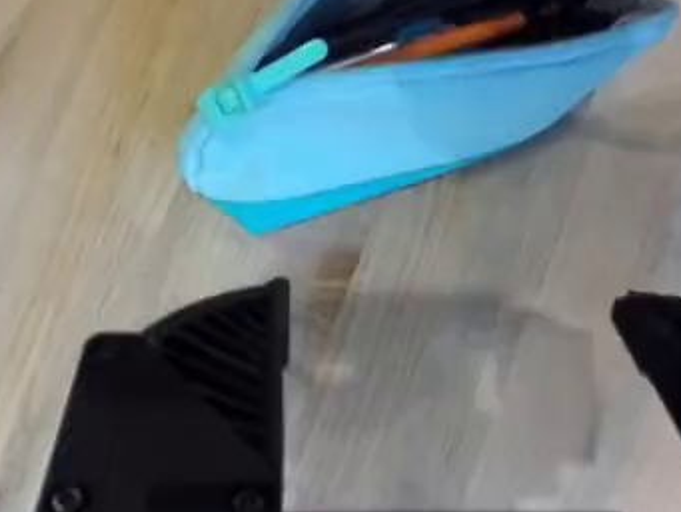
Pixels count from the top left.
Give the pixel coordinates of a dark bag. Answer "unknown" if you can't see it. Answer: unknown
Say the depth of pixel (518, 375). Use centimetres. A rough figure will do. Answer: Roughly 37 cm.
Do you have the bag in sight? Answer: Yes.
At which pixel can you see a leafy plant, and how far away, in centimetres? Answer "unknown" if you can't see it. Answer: unknown
